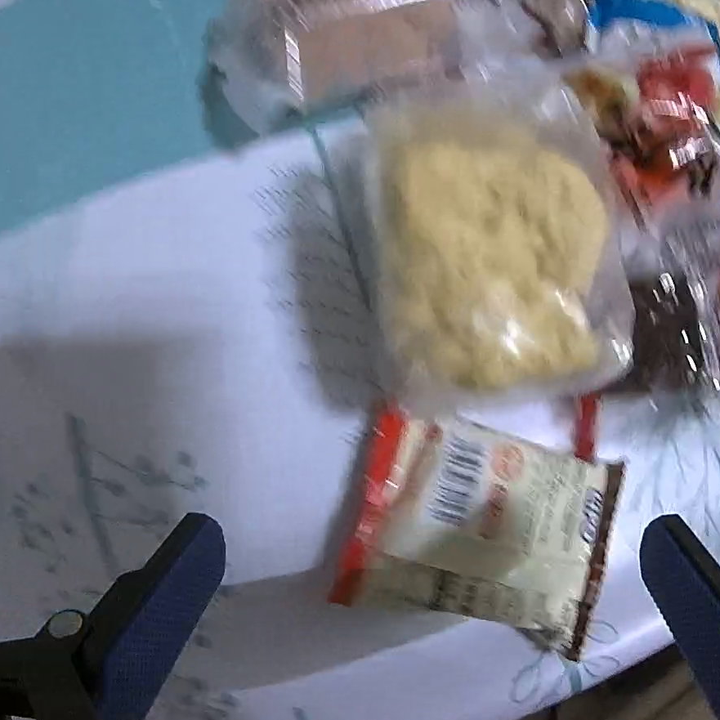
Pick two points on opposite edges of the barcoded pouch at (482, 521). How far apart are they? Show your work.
Real size ≈ 6.6 cm
Edge pixels: (460, 614), (503, 433)
Size in the image = √((503 - 460)² + (614 - 433)²) = 186 px
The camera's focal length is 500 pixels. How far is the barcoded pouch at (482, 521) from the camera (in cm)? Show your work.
Distance from the camera = focal length · real size / size in the image = 500 · 6.6 / 186 = 17.7 cm
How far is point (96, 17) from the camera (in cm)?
19.4
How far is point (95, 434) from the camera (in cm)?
15.5
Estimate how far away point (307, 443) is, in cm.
16.7
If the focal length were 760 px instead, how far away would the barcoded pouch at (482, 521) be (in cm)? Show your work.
Distance from the camera = focal length · real size / size in the image = 760 · 6.6 / 186 = 27.0 cm
